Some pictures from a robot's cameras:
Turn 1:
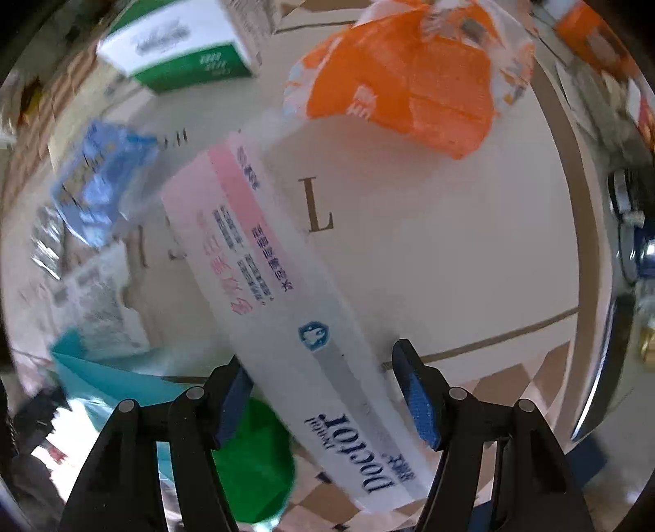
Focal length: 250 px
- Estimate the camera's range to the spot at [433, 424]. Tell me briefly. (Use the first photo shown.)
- Maybe 6 centimeters.
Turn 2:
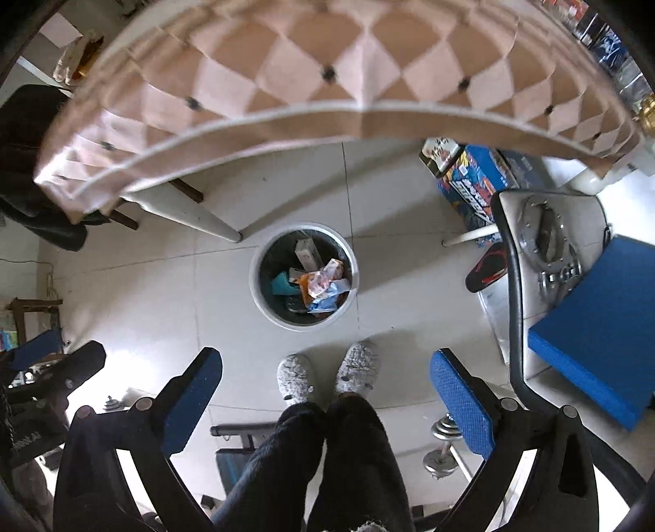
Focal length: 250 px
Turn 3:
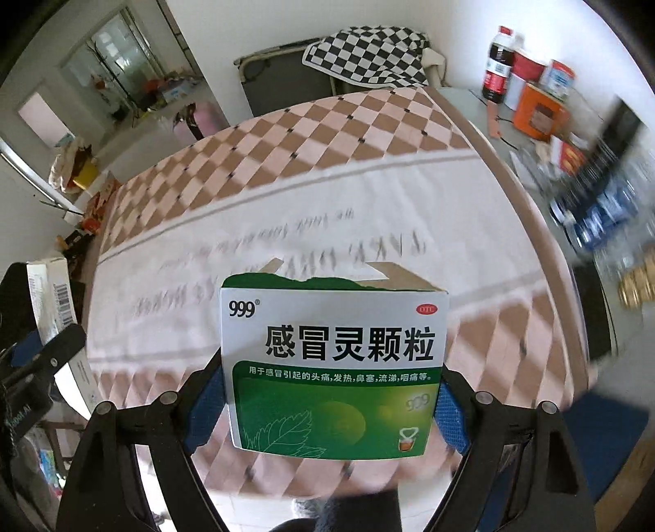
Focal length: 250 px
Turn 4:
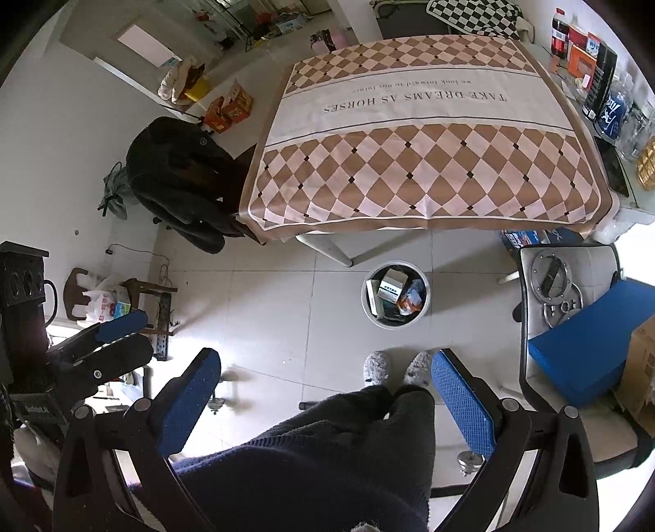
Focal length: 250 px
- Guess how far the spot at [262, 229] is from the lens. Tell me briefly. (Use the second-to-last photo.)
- Looks like 35 centimeters.
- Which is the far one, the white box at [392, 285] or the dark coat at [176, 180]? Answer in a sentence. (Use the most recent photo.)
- The dark coat is deeper.
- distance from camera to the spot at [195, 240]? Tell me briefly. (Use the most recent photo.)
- About 114 centimeters.
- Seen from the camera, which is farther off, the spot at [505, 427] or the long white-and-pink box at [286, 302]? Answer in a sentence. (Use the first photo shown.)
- That would be the long white-and-pink box at [286, 302].
